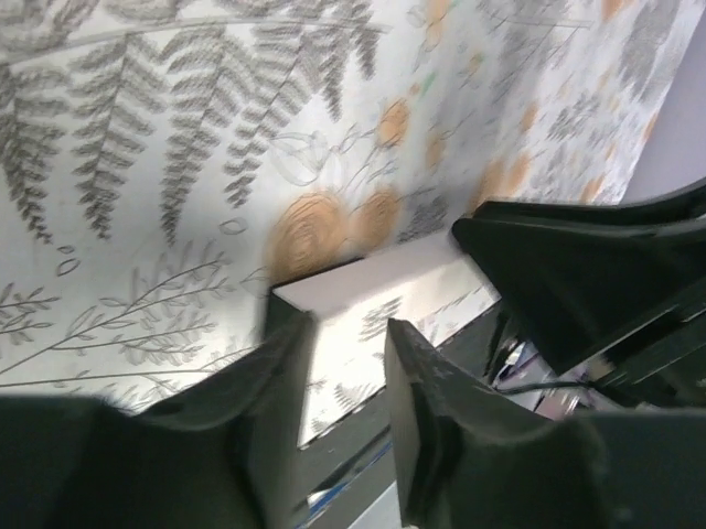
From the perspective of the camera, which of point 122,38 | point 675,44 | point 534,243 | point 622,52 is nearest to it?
point 122,38

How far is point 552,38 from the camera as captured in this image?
0.262m

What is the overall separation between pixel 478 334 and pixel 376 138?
0.250 metres

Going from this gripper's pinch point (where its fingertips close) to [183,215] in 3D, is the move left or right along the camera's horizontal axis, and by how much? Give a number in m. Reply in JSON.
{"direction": "left", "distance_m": 0.044}

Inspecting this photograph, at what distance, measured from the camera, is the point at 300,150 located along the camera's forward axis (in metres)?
0.150

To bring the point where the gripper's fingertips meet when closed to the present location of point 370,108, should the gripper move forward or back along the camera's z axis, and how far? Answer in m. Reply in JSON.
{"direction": "forward", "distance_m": 0.018}

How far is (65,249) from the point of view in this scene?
4.19 inches

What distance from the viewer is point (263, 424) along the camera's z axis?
86 millimetres

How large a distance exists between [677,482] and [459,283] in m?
0.219

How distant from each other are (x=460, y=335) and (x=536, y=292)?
0.149m

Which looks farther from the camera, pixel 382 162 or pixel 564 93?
pixel 564 93

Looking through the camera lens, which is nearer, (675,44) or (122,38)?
(122,38)

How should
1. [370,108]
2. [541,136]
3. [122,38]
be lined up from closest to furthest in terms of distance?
[122,38] → [370,108] → [541,136]

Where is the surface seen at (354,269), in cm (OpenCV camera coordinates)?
(0.1, 0.2, 18.7)

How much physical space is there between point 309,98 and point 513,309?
5.13 inches

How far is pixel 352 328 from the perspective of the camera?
0.167 meters

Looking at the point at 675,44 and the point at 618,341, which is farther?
the point at 675,44

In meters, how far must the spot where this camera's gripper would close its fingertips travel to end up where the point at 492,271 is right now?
0.095

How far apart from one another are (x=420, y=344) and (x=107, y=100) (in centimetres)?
8.8

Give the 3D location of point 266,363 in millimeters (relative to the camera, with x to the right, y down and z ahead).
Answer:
(-18, 21, 101)

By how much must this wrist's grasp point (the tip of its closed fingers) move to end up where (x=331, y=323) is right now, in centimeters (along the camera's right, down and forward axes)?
(-0.5, -0.1, 0.6)

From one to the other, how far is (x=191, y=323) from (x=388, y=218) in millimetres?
99

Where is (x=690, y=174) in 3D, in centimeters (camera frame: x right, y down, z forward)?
(45.3, -12.1, 63.1)

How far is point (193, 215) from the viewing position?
12.9 centimetres

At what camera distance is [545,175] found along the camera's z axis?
0.355 metres

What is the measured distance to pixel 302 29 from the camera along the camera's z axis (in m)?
0.132

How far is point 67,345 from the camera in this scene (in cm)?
11.6
